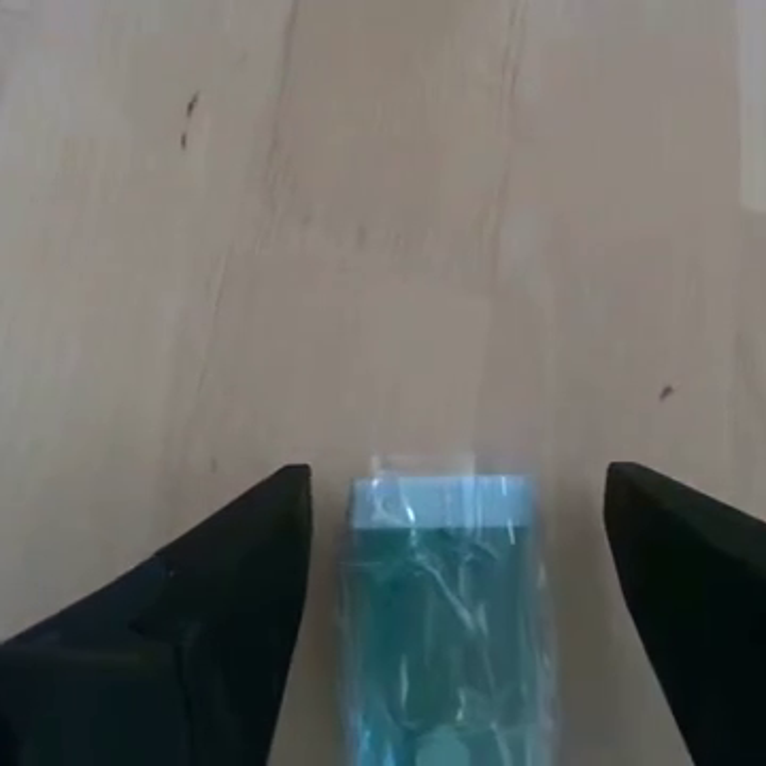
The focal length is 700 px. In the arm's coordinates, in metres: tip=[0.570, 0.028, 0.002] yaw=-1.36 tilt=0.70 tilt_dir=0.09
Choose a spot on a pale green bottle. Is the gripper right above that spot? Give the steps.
Pale green bottle: at (443, 607)
Going straight down, the gripper lands at: (461, 503)
Error right in the image ≈ -0.002 m
Error up in the image ≈ -0.016 m
Image right, in the arm's axes = (cos(yaw), sin(yaw)) = (cos(-1.36), sin(-1.36)) = (0.209, -0.978)
Image up, in the arm's axes = (-sin(yaw), cos(yaw)) = (0.978, 0.209)
Move = error right × image right + error up × image up = -0.002 × (0.209, -0.978) + (-0.016) × (0.978, 0.209) = (-0.016, -0.001) m
New position = tip + move = (0.570, 0.028) + (-0.016, -0.001) = (0.554, 0.027) m
Distance to move = √((-0.016)² + (-0.001)²) = 0.016 m
Lined up (within 0.02 m)? 0.016 < 0.02, so yes
